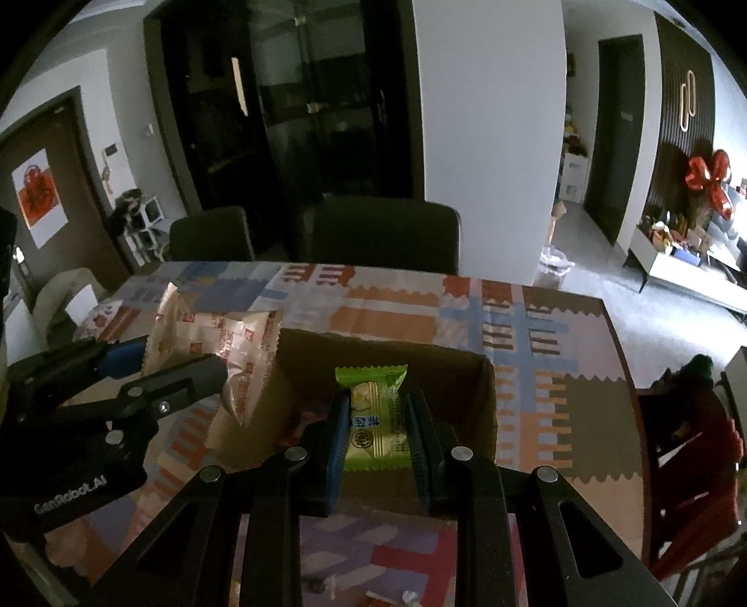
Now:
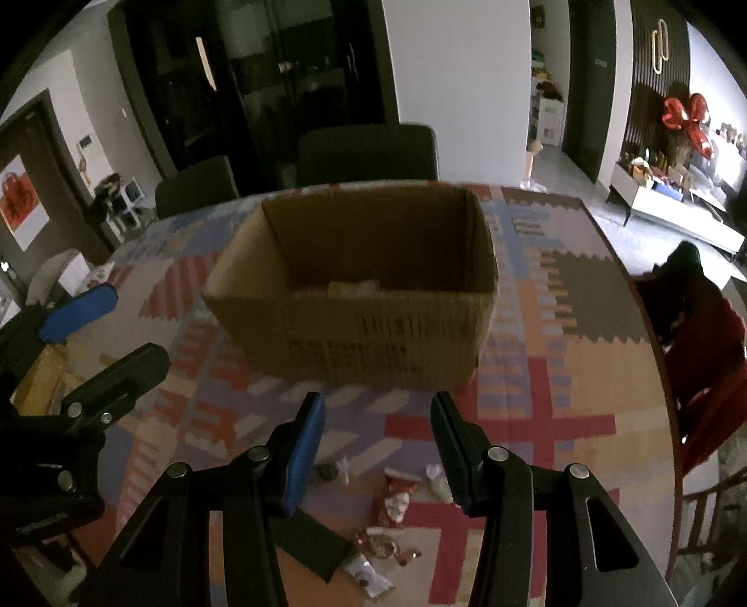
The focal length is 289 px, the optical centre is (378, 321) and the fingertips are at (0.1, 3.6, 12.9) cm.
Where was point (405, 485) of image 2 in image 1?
[383, 604]
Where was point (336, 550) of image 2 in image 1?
out of view
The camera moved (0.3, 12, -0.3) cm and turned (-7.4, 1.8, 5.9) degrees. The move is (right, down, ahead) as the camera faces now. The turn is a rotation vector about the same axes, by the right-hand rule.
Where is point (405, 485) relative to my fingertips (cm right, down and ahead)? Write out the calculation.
In image 1: (383, 604)
Lens distortion: too large to triangulate
Estimated depth ≈ 22.8 cm
Right of the camera ≈ 2.5 cm
Down from the camera ≈ 14.7 cm
From the fingertips = (right, down, depth) − fingertips = (2.5, 14.7, 22.8) − (0.1, 3.6, 12.9) = (2.4, 11.1, 9.9) cm
Is that point where the fingertips would close? no
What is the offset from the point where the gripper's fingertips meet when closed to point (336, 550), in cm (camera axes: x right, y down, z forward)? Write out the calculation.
In image 1: out of view, so can't triangulate
Estimated depth ≈ 19.9 cm
Right of the camera ≈ -3.8 cm
Down from the camera ≈ 20.9 cm
From the fingertips = (right, down, depth) − fingertips = (-3.8, 20.9, 19.9) − (0.1, 3.6, 12.9) = (-3.9, 17.3, 7.0) cm
Is that point where the fingertips would close? no
